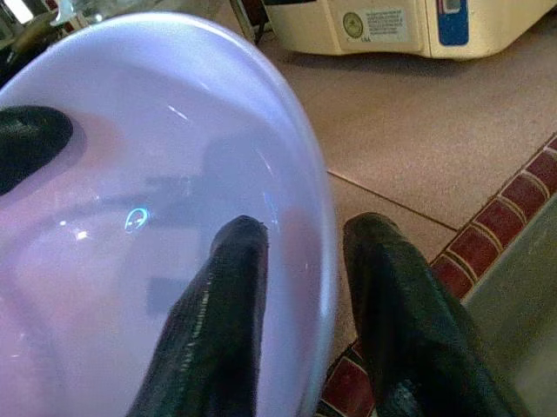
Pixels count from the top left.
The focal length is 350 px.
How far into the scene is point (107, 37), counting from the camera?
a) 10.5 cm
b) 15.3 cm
a

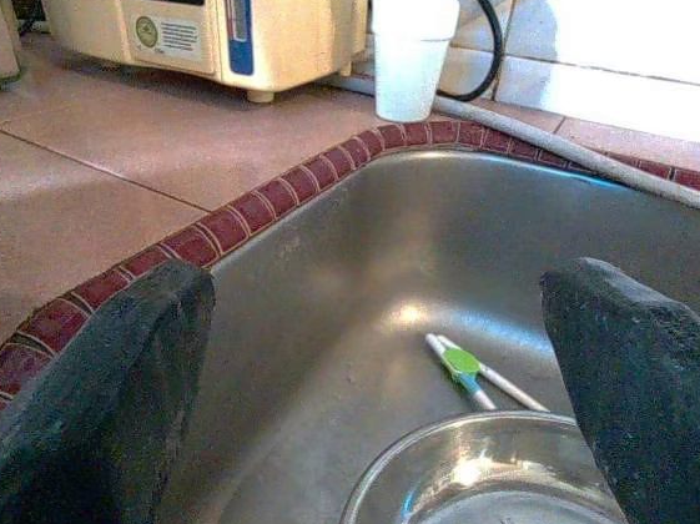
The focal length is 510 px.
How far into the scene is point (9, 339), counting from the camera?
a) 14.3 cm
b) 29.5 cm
a

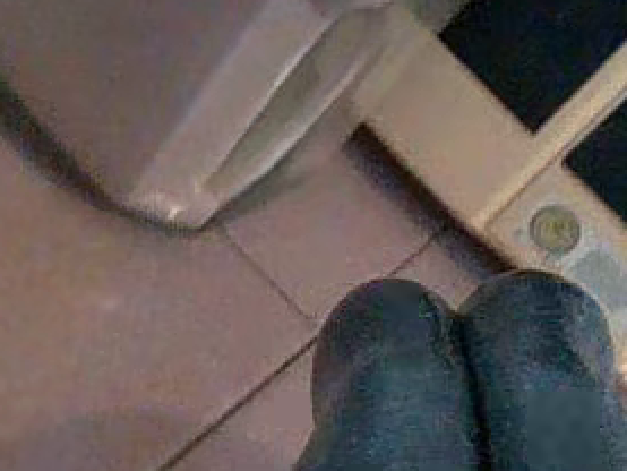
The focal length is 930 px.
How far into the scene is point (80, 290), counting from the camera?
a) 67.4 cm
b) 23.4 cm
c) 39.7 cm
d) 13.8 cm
b

